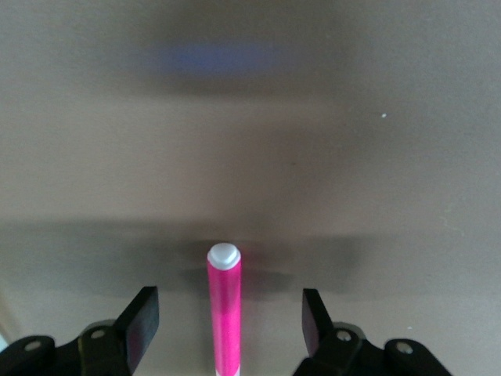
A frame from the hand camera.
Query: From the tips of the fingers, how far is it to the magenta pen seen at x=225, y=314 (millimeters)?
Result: 11
